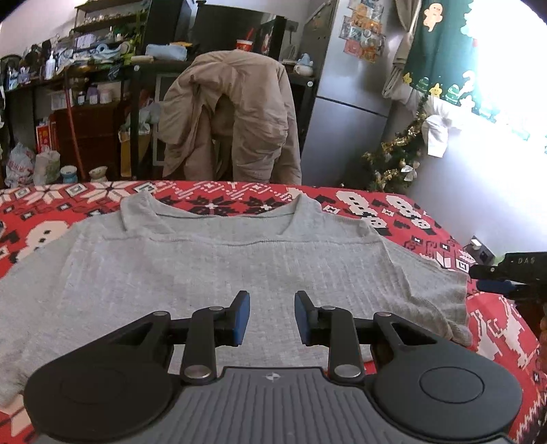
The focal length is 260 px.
So how far is the beige jacket at pixel (228, 115) from the red patterned tablecloth at pixel (403, 211)? No need to be exact.

About 682 millimetres.

How far from the camera would you say the surface at (318, 212) is? No need to be exact.

Close to 364 millimetres.

How far into the scene is the silver fridge at pixel (345, 102), counting from the camera? No need to be exact.

It's 1229 millimetres away.

Which one is deeper in the image, the beige jacket at pixel (228, 115) or the surface at (209, 190)?

The beige jacket at pixel (228, 115) sits farther back.

Work out how far the red patterned tablecloth at pixel (403, 211) is from the camera's viewpoint. No need to be exact.

Roughly 469 millimetres.

